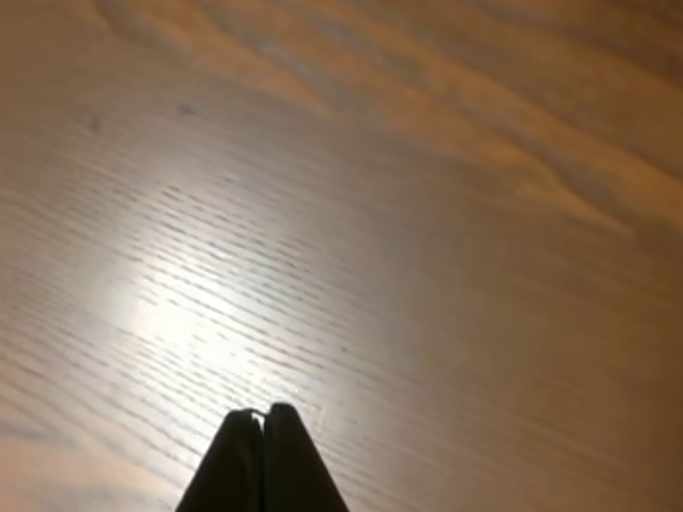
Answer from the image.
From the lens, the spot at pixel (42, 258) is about 10.2 in away.
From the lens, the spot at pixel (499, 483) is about 10.4 in away.
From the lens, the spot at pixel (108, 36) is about 9.0 in away.
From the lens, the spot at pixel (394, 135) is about 9.0 in away.
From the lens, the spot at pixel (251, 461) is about 3.0 in away.
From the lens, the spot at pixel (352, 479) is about 10.7 in away.
